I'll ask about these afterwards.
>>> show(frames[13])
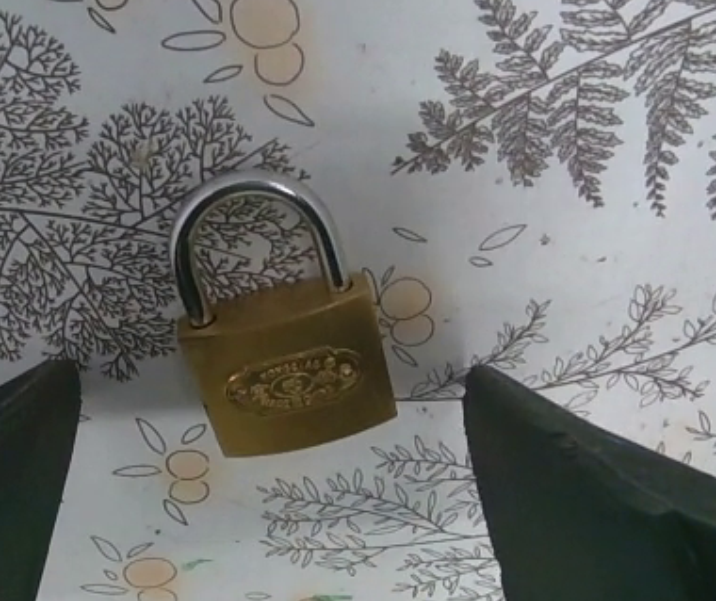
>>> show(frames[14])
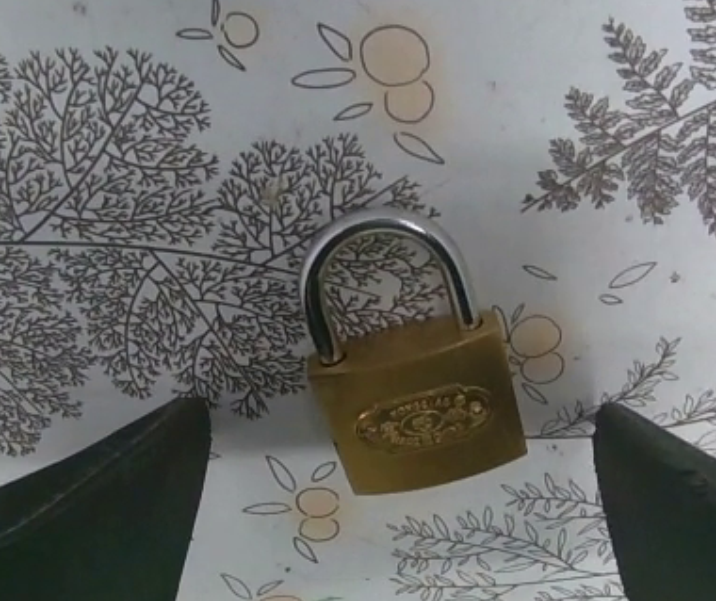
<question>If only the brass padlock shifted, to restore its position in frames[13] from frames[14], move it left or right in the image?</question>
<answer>Left.</answer>
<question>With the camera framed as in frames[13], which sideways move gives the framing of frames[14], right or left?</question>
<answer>Left.</answer>
